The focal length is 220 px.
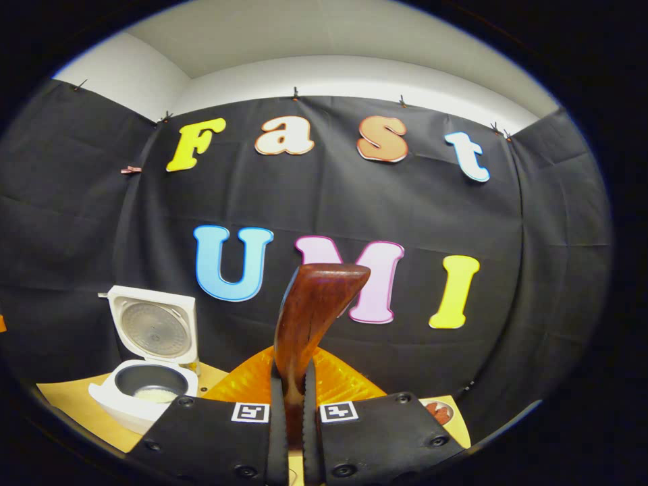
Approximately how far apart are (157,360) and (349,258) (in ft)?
2.240

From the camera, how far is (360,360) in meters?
0.638

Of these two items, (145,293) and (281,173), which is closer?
(145,293)

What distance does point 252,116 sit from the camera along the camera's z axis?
81.4 centimetres

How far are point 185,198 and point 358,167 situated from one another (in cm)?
72.3

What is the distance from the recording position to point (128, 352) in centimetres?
57.5

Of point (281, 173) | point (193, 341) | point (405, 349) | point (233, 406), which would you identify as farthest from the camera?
point (281, 173)

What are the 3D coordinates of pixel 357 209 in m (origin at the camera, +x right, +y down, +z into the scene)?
(0.114, -0.126, 0.715)

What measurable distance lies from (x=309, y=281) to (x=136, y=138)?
131.0cm

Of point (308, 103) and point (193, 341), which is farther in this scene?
point (308, 103)

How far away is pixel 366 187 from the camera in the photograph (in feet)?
2.374

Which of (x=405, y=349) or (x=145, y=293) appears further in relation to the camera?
(x=405, y=349)

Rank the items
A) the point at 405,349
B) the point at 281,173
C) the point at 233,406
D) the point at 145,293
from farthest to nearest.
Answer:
1. the point at 281,173
2. the point at 405,349
3. the point at 145,293
4. the point at 233,406

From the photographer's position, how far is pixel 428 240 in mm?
679

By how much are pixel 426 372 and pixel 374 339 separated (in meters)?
0.288

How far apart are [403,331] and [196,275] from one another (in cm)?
80.8

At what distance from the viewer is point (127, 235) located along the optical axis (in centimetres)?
68.7

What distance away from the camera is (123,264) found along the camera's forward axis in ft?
2.218

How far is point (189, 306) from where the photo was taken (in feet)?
1.293

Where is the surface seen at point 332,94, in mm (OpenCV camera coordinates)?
(79, -832, 833)

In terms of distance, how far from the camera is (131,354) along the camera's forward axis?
1.900 ft

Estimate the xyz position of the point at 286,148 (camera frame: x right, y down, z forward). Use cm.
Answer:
(-13.5, -42.6, 77.1)

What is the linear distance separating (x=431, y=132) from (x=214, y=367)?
4.782ft
